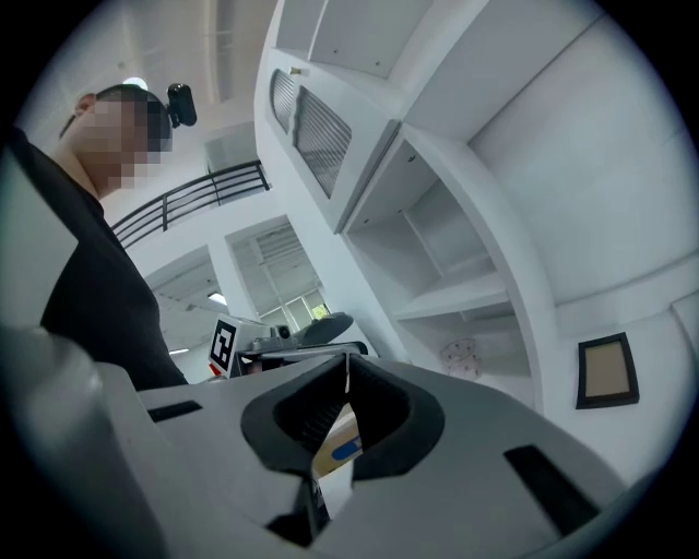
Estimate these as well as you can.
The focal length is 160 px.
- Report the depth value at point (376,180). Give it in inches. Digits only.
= 9.9
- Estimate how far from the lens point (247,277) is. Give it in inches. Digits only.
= 113.1
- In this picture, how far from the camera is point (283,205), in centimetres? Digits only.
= 184.8
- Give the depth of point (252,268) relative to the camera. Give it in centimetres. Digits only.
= 272.9
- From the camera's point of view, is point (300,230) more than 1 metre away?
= yes
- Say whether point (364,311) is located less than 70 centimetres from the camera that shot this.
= no
